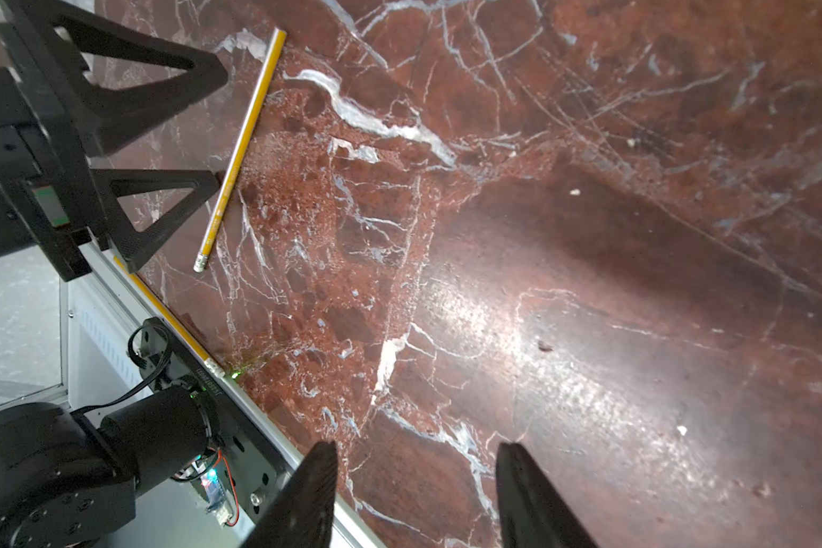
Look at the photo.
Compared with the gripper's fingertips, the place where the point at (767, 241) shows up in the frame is higher.
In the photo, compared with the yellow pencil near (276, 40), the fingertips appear lower.
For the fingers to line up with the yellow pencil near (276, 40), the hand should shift 8.6 cm left.
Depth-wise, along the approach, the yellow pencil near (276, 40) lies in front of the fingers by 18.4 cm.
